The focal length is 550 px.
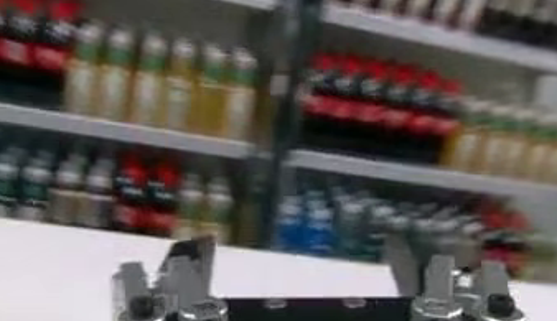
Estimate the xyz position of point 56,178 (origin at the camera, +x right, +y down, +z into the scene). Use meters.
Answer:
(-0.521, 0.041, 1.276)

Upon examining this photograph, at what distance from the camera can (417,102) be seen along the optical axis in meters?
1.414

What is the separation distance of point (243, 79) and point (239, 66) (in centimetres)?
3.3

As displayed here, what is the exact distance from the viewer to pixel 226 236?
1379mm

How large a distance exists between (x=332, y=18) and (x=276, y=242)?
56.5cm

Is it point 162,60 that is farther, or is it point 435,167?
point 435,167

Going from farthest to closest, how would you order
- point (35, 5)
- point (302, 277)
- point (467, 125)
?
point (467, 125), point (35, 5), point (302, 277)

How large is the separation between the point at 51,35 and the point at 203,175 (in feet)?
1.755

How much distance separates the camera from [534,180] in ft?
5.028

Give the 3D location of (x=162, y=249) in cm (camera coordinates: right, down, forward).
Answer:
(-11.9, 9.0, 56.5)

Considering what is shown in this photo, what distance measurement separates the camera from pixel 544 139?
59.36 inches

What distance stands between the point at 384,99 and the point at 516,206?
2.497 ft

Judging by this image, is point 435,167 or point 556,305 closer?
point 556,305

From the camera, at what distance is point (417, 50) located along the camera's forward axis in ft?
5.383

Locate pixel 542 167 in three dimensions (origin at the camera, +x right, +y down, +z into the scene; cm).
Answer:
(73.7, 1.6, 152.5)

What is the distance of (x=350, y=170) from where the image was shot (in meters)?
1.378

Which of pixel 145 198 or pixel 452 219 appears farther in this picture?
pixel 452 219

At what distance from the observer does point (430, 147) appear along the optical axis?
1470mm

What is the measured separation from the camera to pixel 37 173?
1260mm

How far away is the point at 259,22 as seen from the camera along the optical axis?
1.344 m

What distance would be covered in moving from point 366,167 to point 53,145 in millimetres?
826

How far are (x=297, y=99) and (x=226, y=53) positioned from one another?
0.241 metres

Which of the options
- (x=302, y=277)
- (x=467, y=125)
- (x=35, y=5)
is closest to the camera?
(x=302, y=277)
